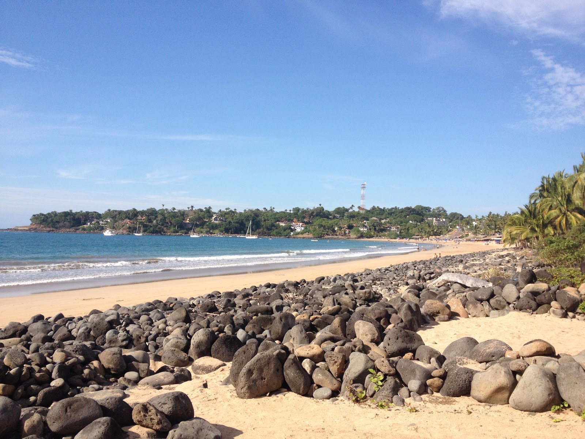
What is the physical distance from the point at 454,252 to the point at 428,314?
52.1 m

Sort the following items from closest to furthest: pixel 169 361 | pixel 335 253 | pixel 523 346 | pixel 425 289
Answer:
pixel 523 346 → pixel 169 361 → pixel 425 289 → pixel 335 253

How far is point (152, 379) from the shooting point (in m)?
6.62

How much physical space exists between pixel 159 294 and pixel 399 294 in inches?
418

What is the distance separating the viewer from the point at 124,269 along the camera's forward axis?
30062 mm

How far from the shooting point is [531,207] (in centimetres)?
4325

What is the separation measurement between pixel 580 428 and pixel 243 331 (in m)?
5.78

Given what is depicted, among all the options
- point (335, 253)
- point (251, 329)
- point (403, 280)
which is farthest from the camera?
point (335, 253)

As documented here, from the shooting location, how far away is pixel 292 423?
203 inches

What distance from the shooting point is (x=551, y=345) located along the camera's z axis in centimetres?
653

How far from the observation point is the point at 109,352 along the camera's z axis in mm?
6871

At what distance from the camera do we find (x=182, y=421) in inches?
181

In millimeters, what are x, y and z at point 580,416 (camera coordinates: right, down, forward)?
(3490, 2387, 4863)

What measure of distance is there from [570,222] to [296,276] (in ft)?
90.5

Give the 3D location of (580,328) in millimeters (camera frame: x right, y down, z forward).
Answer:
(6154, 2328, 8586)

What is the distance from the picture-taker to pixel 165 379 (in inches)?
261

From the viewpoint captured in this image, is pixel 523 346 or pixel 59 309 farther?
pixel 59 309

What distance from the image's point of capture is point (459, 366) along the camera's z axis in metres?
6.16

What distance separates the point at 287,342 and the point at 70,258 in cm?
4118

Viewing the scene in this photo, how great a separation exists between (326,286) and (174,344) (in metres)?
8.42

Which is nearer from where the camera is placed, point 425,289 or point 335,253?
point 425,289

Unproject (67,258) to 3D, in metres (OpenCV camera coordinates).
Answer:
(-23.21, 4.02, 41.44)
